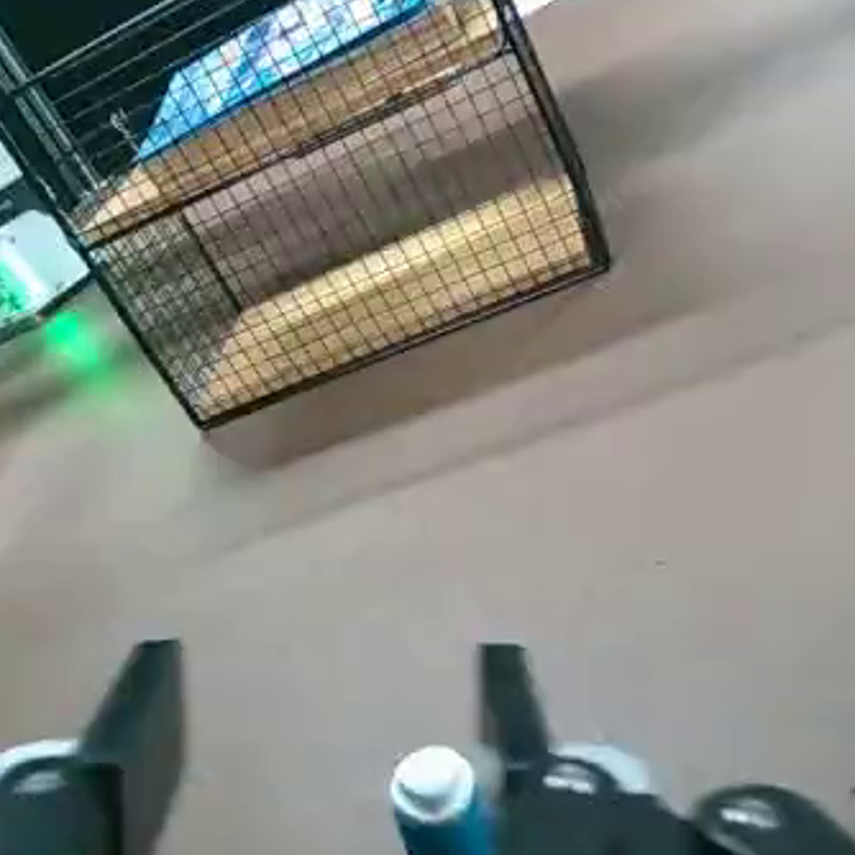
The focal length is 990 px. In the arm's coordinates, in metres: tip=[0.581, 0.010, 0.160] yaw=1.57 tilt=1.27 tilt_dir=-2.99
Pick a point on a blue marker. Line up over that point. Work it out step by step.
Blue marker: pixel (436, 815)
Spot straight below the gripper: (417, 801)
Offset right in the image ≈ 0.003 m
Offset up in the image ≈ -0.004 m
Image right, in the arm's axes = (cos(yaw), sin(yaw)) = (cos(1.57), sin(1.57)) = (0.001, 1.000)
Image up, in the arm's axes = (-sin(yaw), cos(yaw)) = (-1.000, 0.001)
Move = offset right · image right + offset up · image up = 0.003 · (0.001, 1.000) + (-0.004) · (-1.000, 0.001) = (0.004, 0.003) m
Goal = tip + move = (0.581, 0.010) + (0.004, 0.003) = (0.585, 0.013) m
Length of the move = √(0.004² + 0.003²) = 0.005 m
Already lined up (within 0.02 m)? 0.005 < 0.02, so yes
